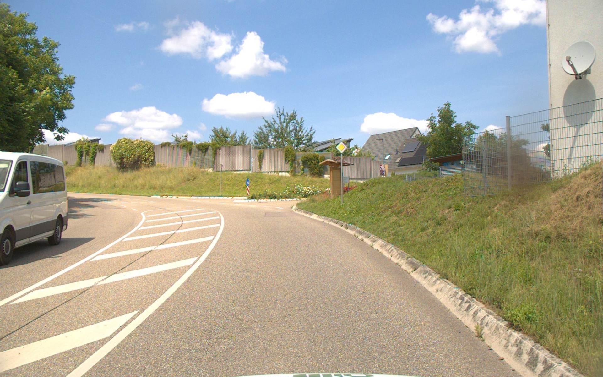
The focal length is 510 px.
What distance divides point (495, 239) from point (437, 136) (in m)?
35.8

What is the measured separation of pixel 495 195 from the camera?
38.5ft

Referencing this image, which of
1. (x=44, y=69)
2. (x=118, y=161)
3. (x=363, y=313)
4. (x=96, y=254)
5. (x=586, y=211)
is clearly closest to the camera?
(x=363, y=313)

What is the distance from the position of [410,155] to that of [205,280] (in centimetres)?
7286

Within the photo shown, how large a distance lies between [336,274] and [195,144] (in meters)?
72.4

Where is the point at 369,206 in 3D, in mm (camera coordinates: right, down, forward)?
(2526, 812, 20438)

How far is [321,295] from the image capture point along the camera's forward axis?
748 cm

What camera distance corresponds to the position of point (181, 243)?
14.5m

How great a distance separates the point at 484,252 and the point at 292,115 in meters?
59.8

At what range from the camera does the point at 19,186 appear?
10917 mm

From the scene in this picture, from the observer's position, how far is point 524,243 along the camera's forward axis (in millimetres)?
7639

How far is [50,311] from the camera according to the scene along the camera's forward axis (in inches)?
258

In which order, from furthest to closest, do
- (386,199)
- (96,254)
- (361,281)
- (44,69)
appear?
(44,69), (386,199), (96,254), (361,281)

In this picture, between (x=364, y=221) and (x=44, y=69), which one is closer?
(x=364, y=221)

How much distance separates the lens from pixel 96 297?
24.4 ft

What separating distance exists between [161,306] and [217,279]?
2.06 metres

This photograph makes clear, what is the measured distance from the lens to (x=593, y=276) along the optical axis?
17.8ft

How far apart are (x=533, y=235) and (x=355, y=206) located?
1419 cm

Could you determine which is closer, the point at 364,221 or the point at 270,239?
the point at 270,239

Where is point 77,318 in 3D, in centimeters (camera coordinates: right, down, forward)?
(-278, 155, 617)

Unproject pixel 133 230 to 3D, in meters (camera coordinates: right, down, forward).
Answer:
(-6.61, 1.63, 19.33)

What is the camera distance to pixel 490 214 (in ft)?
33.5
